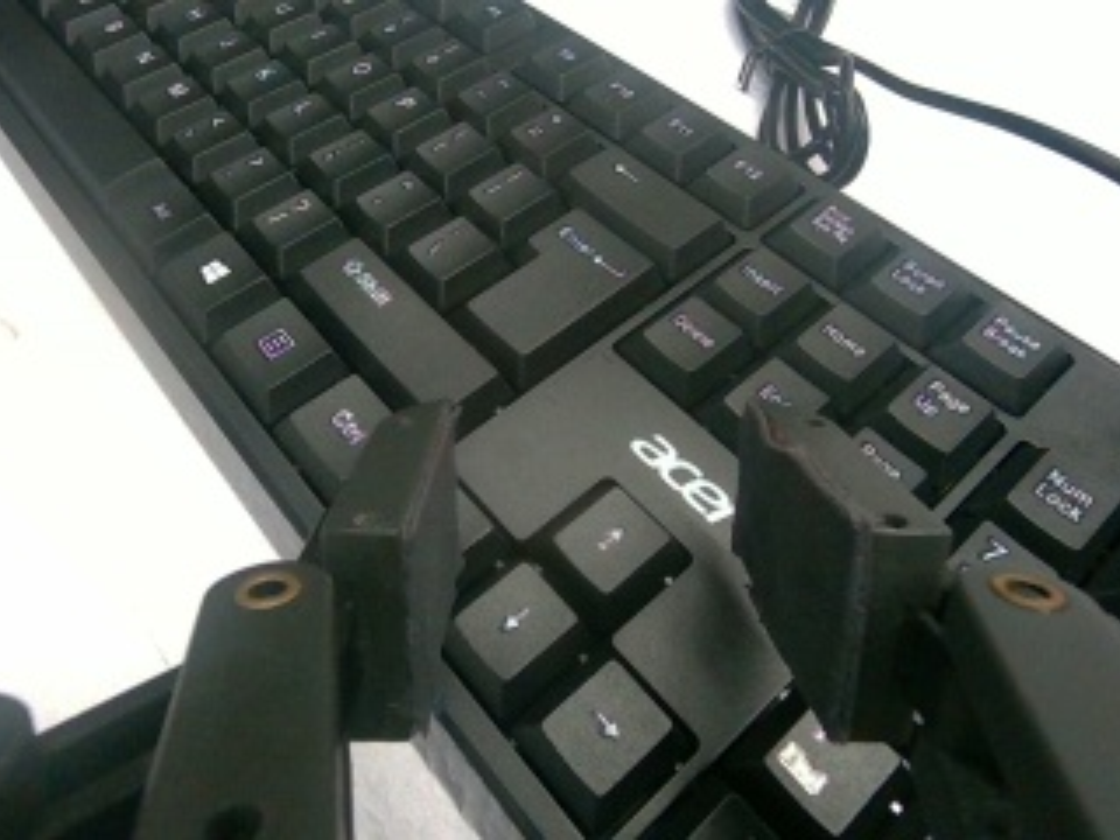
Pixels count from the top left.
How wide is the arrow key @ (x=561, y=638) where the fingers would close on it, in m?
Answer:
about 0.018 m
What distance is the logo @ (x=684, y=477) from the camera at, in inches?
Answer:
about 4.9 in
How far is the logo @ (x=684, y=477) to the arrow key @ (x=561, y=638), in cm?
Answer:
about 3.4 cm
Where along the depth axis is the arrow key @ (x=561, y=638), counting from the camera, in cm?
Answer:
about 10.8 cm
